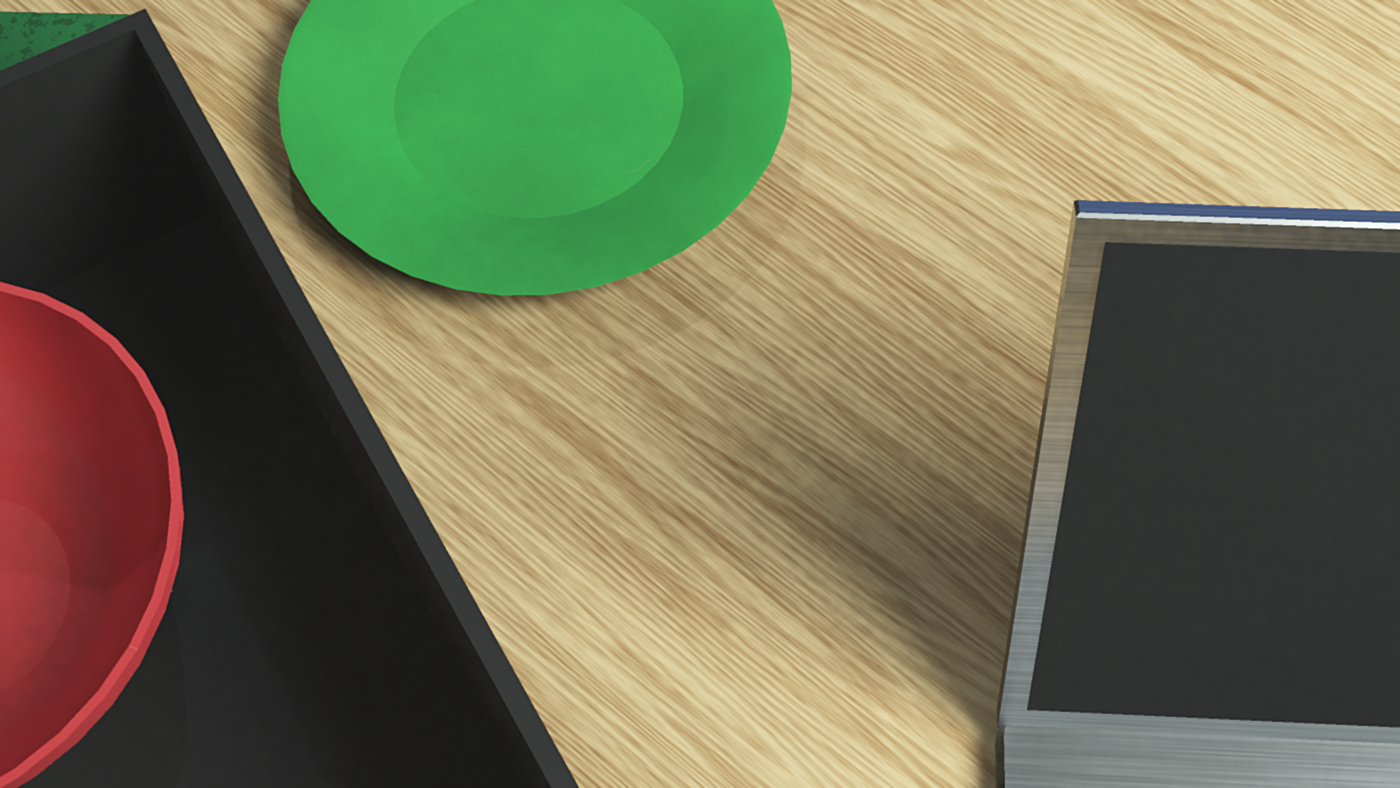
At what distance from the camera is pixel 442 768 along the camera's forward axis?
0.69m

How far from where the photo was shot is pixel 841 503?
73.7 cm

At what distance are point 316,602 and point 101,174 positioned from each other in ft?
0.61

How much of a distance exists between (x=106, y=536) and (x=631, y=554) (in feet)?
0.62

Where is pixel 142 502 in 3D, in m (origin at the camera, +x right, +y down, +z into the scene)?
(-0.182, 0.035, 0.637)

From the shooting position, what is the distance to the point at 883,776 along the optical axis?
0.69 meters

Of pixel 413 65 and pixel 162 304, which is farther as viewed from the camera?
pixel 413 65

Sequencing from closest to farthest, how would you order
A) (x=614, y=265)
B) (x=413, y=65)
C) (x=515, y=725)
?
(x=515, y=725)
(x=614, y=265)
(x=413, y=65)

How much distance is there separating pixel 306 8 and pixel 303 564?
0.832ft

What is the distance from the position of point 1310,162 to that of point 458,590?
0.42 m

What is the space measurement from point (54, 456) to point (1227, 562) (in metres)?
0.39

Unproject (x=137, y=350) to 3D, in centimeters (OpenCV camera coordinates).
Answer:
(-22.3, -1.7, 77.3)

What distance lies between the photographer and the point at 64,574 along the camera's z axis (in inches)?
25.48

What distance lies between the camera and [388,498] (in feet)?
2.06

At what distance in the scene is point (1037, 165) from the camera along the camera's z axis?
809 millimetres

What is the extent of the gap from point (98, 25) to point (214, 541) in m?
0.23

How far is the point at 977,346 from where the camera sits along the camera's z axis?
768 mm

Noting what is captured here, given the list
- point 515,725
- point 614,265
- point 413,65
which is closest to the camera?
point 515,725

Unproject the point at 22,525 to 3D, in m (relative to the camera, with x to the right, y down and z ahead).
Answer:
(-0.228, 0.044, 0.657)

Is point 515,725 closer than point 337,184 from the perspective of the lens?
Yes

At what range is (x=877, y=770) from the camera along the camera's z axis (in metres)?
0.69

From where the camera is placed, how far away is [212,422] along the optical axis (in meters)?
0.76
